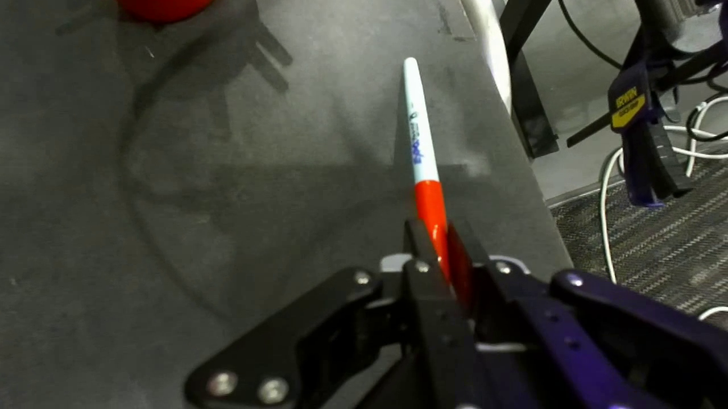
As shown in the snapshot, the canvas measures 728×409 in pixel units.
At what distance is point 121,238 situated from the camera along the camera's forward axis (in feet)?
0.834

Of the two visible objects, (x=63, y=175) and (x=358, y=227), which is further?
(x=63, y=175)

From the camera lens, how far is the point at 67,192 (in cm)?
26.0

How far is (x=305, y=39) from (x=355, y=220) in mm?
113

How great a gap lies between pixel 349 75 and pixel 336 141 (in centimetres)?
4.0

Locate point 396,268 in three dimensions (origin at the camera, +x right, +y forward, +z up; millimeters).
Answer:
(10, 139, -21)

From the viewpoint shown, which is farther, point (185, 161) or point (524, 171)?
point (185, 161)

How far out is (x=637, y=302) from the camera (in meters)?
0.109

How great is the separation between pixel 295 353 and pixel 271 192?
0.166m

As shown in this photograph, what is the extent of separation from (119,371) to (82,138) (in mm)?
145

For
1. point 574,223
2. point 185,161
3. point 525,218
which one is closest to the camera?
point 525,218

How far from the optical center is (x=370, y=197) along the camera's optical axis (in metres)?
0.240

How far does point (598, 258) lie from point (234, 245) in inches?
42.24

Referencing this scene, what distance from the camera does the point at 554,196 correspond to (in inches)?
42.95

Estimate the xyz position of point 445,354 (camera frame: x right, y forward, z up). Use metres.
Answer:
(0.016, 0.082, -0.030)

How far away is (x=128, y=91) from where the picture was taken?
0.855 feet

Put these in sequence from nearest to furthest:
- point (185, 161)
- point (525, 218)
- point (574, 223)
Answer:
point (525, 218), point (185, 161), point (574, 223)

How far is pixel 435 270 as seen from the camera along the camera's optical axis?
0.126 metres

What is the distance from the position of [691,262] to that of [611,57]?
1.845ft

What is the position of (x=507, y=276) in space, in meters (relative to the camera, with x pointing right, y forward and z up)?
(0.042, 0.122, -0.021)

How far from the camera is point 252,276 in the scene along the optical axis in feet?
0.800

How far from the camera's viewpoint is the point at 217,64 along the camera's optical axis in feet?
0.838

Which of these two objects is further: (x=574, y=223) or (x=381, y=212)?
(x=574, y=223)
